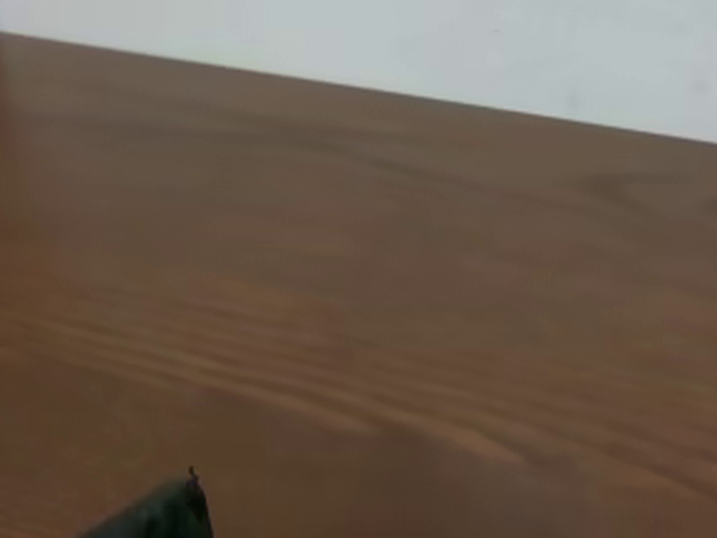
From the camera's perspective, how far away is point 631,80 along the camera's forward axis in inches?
21.97

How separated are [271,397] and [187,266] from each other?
113mm

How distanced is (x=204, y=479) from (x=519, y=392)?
13.3 centimetres

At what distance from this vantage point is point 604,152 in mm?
550

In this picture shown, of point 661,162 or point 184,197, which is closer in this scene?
point 184,197

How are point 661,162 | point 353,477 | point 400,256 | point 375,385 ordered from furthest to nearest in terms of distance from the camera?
point 661,162 → point 400,256 → point 375,385 → point 353,477

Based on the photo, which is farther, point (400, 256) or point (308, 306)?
point (400, 256)

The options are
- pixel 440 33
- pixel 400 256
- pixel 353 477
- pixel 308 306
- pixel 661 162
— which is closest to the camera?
pixel 353 477

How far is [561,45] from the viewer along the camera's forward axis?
1.849 ft

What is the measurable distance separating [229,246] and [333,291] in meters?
0.071

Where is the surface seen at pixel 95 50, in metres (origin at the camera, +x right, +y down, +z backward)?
(-0.212, -0.181, -0.709)

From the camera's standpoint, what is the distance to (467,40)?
0.587 m

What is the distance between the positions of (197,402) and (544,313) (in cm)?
16.8

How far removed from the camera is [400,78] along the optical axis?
62.3 centimetres

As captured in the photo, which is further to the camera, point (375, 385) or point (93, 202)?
point (93, 202)

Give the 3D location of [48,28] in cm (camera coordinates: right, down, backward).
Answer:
(-25.0, -19.9, -71.3)

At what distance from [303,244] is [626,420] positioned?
0.204 m

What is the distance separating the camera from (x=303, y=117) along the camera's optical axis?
596 mm

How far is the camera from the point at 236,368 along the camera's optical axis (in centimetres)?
37.4

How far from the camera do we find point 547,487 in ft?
1.010

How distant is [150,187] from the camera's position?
513 millimetres

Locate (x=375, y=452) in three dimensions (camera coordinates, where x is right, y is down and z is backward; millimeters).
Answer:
(8, 73, -329)

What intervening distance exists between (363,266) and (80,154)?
22.0cm
